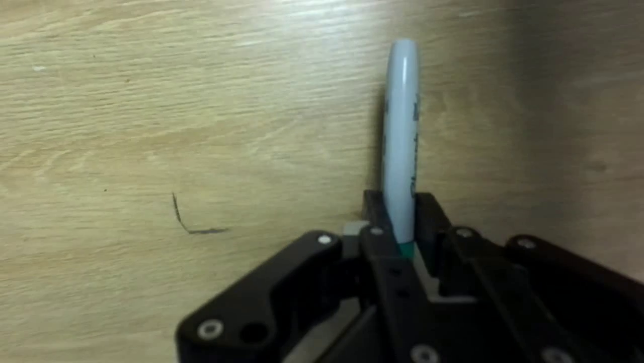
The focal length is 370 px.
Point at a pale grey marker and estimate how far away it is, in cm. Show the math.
Location: (402, 121)
Edge pixels: (383, 148), (417, 149)
Apparent size = √((417 − 383)² + (149 − 148)²) = 34 px
True size ≈ 1.5 cm
Depth = focal length × true size / apparent size = 370 × 1.5 / 34 = 16.3 cm
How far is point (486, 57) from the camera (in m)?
0.206
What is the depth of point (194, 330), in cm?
8.2
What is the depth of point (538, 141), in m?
0.216
